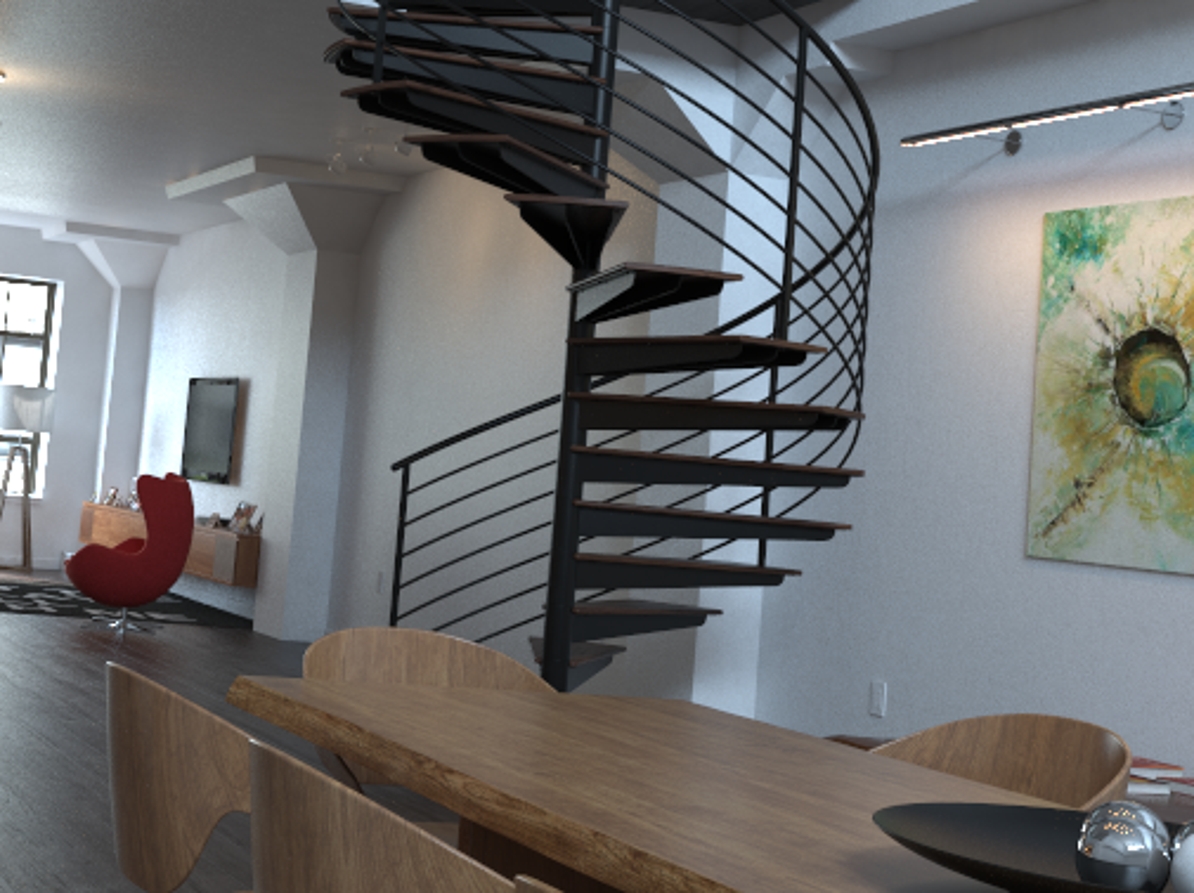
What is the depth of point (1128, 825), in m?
2.373
